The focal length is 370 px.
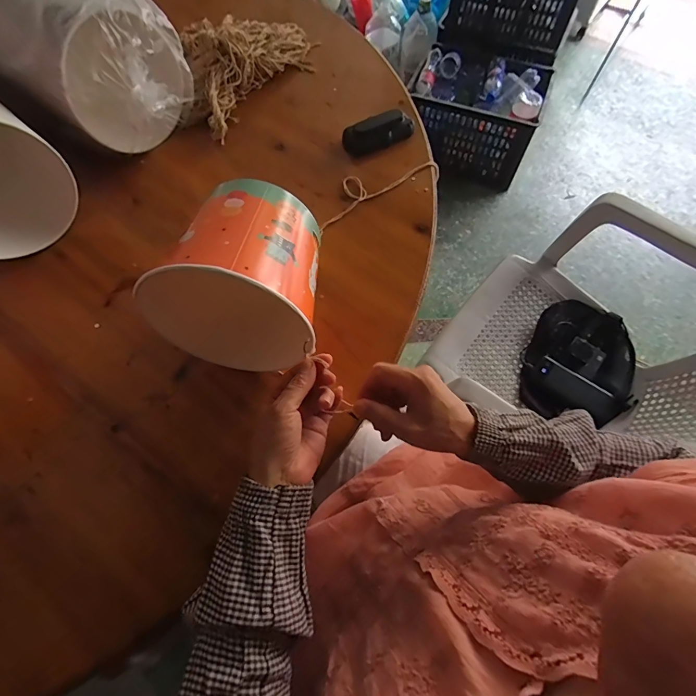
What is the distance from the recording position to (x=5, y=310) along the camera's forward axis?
1.488 ft

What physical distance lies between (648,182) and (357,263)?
1718mm

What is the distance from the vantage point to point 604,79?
5.712 feet

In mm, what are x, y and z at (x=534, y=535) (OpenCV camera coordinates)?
(138, 139, 275)

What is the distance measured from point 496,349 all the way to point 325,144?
542 mm

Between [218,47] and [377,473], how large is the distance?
0.68m

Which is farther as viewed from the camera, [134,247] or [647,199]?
[647,199]

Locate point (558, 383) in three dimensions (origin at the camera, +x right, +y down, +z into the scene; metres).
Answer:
(0.439, 0.073, 0.775)

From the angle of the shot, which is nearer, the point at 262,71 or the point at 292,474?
the point at 292,474

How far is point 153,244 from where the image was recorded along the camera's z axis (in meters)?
0.49

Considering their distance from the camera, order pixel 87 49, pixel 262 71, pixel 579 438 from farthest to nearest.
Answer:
pixel 262 71 > pixel 87 49 > pixel 579 438

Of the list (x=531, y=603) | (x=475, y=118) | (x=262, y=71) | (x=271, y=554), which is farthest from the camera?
(x=475, y=118)

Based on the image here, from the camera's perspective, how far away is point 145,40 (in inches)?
17.65

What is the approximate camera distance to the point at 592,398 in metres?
0.76

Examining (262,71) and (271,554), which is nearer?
(271,554)

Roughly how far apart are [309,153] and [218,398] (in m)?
0.39

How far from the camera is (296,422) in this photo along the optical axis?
1.070 ft

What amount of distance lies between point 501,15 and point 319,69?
1186 millimetres

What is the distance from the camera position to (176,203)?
52.3 centimetres

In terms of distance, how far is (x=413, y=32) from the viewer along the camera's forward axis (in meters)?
1.54

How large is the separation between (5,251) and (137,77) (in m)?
0.27

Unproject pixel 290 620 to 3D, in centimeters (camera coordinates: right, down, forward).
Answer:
(-4.3, 20.5, 27.9)

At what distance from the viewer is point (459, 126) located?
137.8 centimetres
